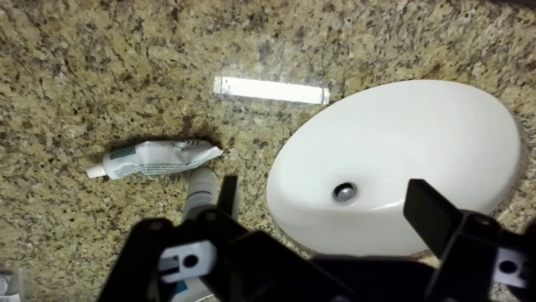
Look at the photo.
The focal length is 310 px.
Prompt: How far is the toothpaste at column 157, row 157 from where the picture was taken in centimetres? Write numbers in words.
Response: Thirty-eight centimetres.

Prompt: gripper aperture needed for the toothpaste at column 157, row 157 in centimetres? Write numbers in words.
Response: Four centimetres.

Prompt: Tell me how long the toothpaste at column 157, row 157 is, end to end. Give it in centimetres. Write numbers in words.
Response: Fourteen centimetres.

